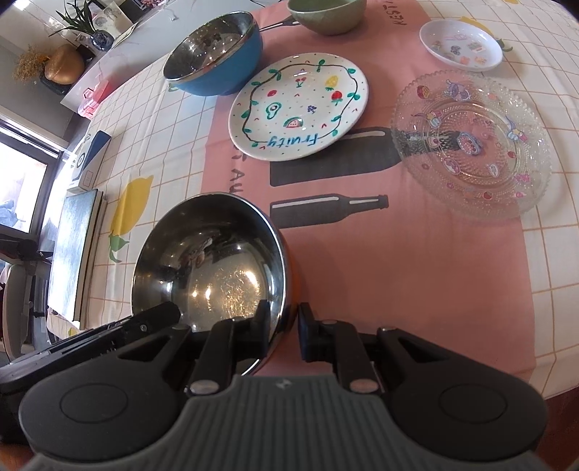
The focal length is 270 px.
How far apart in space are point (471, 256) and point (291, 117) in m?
0.200

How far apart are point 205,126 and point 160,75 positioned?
242mm

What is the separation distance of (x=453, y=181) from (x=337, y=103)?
0.416 ft

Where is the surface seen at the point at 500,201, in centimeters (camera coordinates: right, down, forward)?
(16.1, -3.2, 15.4)

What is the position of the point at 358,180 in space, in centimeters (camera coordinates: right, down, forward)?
(5.9, -5.1, 20.8)

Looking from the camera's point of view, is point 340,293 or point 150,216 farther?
point 150,216

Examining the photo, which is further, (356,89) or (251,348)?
(356,89)

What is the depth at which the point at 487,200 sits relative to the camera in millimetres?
159

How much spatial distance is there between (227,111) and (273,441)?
0.322 meters

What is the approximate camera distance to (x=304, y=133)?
0.231 m

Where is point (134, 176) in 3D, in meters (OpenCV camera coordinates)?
(-0.211, -0.094, 0.331)

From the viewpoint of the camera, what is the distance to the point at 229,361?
0.223 feet

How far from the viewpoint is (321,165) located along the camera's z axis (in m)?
0.223

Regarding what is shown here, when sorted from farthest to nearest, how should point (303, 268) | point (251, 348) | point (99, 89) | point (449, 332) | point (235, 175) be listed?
point (99, 89)
point (235, 175)
point (303, 268)
point (449, 332)
point (251, 348)

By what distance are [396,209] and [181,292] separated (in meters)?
0.171

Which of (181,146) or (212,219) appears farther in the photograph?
(181,146)

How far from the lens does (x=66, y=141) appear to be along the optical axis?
167.3 cm

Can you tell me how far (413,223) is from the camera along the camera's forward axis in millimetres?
184

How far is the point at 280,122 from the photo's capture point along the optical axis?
245 mm

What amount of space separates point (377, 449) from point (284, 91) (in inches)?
11.62

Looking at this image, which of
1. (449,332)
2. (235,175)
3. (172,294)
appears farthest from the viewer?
(235,175)

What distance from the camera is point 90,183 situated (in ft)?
1.271

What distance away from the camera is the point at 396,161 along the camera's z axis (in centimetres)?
19.9
